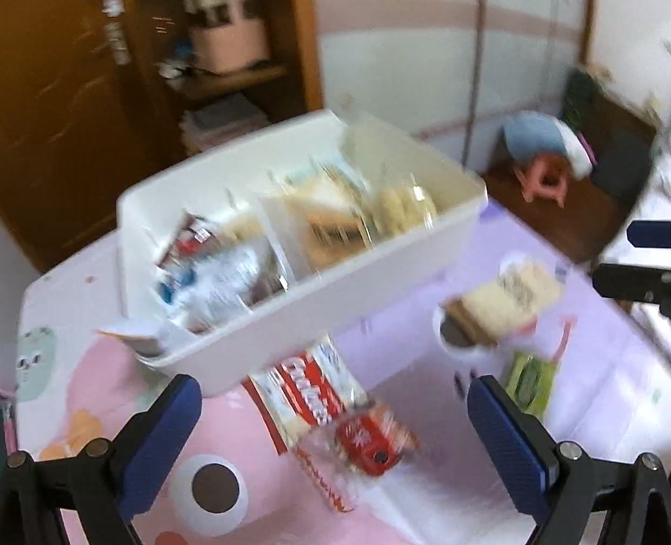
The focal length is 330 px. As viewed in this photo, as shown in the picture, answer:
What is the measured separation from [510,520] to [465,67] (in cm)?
138.4

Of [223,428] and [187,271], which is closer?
[223,428]

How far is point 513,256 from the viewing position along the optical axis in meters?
0.33

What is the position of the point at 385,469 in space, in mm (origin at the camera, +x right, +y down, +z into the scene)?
(33, 130, 191)

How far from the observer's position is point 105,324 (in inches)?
12.18

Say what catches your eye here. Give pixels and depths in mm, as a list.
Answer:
- white bin (311, 298): 221 mm
- tan packet (506, 298): 281 mm
- green packet (530, 379): 225 mm
- small red wrapped snack (371, 439): 197 mm

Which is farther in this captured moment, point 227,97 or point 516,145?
point 516,145

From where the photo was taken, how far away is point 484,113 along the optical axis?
1.30 m

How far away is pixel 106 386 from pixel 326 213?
27.4 cm

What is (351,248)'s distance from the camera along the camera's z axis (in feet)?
0.91

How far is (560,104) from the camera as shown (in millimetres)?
1674

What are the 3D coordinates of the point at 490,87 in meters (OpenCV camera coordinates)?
(0.693, -0.831, 1.207)

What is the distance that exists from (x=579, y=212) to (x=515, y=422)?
6.086 ft

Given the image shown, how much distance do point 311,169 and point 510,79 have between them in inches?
56.03

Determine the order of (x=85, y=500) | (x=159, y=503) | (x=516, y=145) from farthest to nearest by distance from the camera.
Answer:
(x=516, y=145)
(x=159, y=503)
(x=85, y=500)

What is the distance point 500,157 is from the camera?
5.315ft

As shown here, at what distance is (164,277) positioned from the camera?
33.1 centimetres

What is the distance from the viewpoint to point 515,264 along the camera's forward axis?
32.5cm
